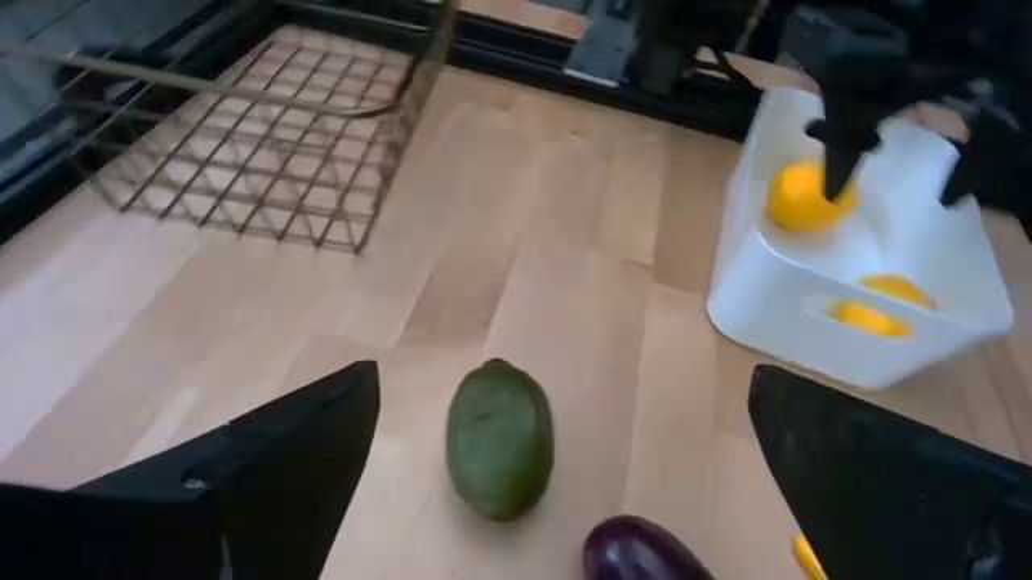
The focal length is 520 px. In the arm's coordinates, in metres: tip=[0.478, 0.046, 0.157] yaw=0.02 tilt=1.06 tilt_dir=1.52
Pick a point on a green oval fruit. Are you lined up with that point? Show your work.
Green oval fruit: pixel (502, 439)
Where the gripper would land if it went straight down: (498, 574)
Offset right in the picture ≈ -0.003 m
Offset up in the picture ≈ 0.044 m
Picture right, in the arm's axes = (cos(yaw), sin(yaw)) = (cos(0.02), sin(0.02)) = (1.000, 0.020)
Picture up, in the arm's axes = (-sin(yaw), cos(yaw)) = (-0.020, 1.000)
Move = offset right × picture right + offset up × picture up = -0.003 × (1.000, 0.020) + 0.044 × (-0.020, 1.000) = (-0.004, 0.044) m
Target = tip + move = (0.478, 0.046) + (-0.004, 0.044) = (0.474, 0.090) m
Distance to move = √((-0.004)² + 0.044²) = 0.044 m
Lined up (within 0.02 m)? 0.044 ≥ 0.02, so no
